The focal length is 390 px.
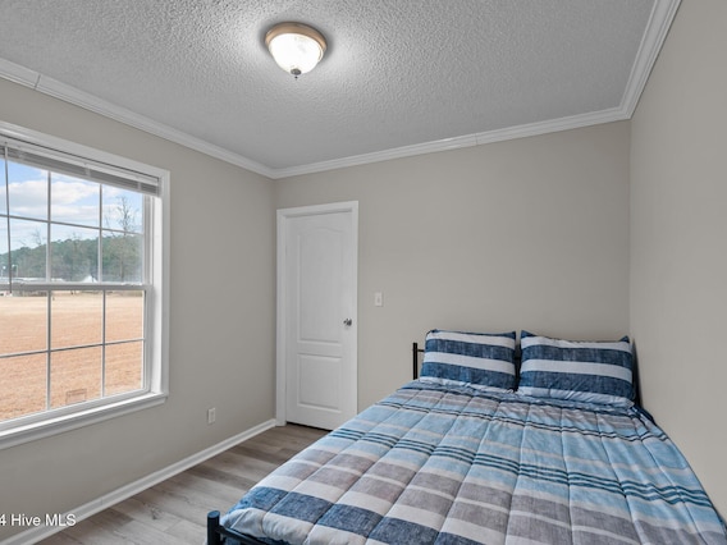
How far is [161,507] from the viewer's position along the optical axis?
7.84 ft

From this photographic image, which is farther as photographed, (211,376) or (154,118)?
(211,376)

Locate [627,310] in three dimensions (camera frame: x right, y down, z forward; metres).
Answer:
(1.74, 0.25, 2.54)

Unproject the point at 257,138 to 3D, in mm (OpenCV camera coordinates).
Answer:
(-821, -1043, 3058)

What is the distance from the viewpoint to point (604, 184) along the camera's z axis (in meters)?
2.60

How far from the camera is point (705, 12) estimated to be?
4.24 ft

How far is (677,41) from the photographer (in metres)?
1.57

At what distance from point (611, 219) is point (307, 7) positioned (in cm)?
224

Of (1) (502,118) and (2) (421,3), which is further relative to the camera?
(1) (502,118)

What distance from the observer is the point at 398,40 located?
183 cm

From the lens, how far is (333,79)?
2198 millimetres

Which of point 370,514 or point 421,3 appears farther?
point 421,3

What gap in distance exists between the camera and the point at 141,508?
2.38 meters

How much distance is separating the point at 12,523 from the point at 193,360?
4.21 feet

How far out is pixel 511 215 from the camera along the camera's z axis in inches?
114

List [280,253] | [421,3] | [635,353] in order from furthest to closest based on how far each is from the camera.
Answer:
1. [280,253]
2. [635,353]
3. [421,3]

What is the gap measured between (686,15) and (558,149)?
1288 millimetres

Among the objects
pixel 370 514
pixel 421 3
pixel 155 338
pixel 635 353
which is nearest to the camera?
pixel 370 514

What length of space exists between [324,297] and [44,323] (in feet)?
6.76

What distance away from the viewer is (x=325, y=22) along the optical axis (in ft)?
5.62

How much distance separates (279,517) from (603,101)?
2.81m

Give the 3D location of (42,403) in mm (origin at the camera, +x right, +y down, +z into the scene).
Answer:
(-1812, 742, 2236)

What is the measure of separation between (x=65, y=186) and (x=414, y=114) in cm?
220
